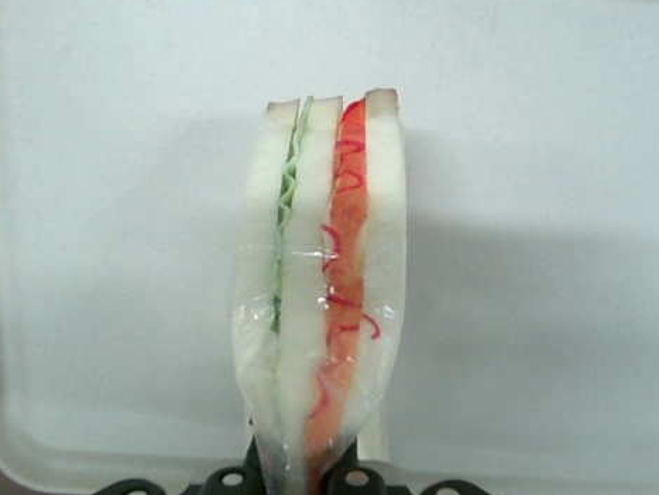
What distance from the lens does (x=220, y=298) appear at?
0.885ft

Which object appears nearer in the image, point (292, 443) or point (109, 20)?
point (292, 443)

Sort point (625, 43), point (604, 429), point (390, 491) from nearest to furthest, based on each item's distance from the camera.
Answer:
point (390, 491)
point (625, 43)
point (604, 429)

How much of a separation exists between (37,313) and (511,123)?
0.25 metres

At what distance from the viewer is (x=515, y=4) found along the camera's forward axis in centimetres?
23.5

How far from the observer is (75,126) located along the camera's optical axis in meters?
0.25

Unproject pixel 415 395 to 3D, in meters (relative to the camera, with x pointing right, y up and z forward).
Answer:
(0.045, -0.076, 0.278)

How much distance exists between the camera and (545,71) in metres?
0.24

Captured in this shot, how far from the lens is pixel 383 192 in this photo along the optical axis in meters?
0.15

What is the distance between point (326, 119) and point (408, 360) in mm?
149

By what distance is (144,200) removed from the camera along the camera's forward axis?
260 millimetres

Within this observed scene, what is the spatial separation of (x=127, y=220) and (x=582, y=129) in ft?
0.71

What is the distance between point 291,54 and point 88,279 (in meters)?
0.14

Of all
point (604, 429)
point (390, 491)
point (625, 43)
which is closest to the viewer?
point (390, 491)

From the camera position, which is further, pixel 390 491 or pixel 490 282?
pixel 490 282

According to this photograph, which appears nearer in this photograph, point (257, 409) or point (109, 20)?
point (257, 409)

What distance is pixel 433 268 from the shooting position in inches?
10.35

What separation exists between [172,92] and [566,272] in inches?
7.99

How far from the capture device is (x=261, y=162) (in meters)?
0.16

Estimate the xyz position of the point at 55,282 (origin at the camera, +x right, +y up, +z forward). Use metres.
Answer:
(-0.133, -0.017, 0.271)

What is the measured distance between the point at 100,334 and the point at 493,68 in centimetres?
22.6

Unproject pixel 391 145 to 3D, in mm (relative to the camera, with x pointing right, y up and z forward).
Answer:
(18, 29, 158)

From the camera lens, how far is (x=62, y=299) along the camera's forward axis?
0.27 m
